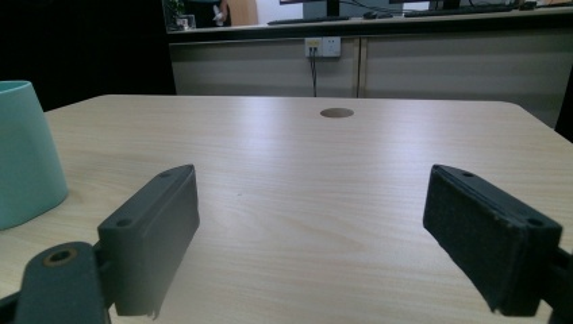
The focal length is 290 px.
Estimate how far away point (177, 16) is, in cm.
162.7
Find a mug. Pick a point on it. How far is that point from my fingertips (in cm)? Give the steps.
Where the fingertips would meet: at (309, 178), depth ≈ 11.2 cm
Mug: at (33, 180), depth ≈ 23.3 cm
Forward = object depth - fingertip depth = 23.3 - 11.2 = 12.1 cm
Right of the fingertips ≈ -21.1 cm
Down from the fingertips ≈ 0.8 cm
Straight-line distance = √(forward² + right² + down²) = √(12.1² + (-21.1)² + 0.8²) = 24.3 cm
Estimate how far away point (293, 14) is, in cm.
177.2
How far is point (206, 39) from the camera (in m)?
1.503
